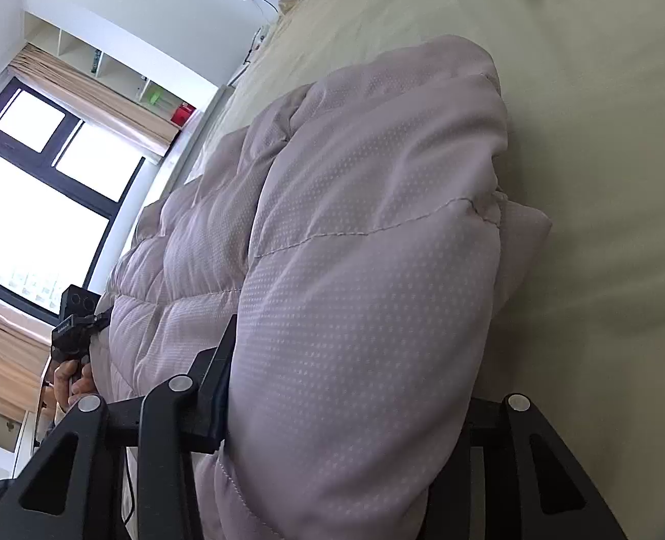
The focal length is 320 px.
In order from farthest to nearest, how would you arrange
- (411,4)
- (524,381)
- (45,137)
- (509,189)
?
(45,137) > (411,4) > (509,189) > (524,381)

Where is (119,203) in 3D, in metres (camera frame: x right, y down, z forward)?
(-1.811, -0.541, 2.218)

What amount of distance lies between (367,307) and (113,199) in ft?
9.477

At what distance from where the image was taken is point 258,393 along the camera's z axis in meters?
0.073

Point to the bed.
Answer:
[593,92]

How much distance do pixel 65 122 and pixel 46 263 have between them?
1.268 meters

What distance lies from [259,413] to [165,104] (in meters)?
2.725

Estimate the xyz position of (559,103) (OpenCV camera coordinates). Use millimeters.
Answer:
(129, -87, 123)

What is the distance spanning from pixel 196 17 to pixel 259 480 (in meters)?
2.274

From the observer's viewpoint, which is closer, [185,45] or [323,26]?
[323,26]

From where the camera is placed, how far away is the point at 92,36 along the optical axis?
1.244 m

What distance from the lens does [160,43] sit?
1.389 metres

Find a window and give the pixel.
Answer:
[19, 199]

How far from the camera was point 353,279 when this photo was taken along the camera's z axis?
2.90 inches

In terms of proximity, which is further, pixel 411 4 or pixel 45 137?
pixel 45 137

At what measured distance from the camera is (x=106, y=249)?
206.4 cm

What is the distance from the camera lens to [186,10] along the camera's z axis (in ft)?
4.376

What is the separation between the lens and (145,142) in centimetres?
210.3

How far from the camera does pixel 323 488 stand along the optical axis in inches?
2.24
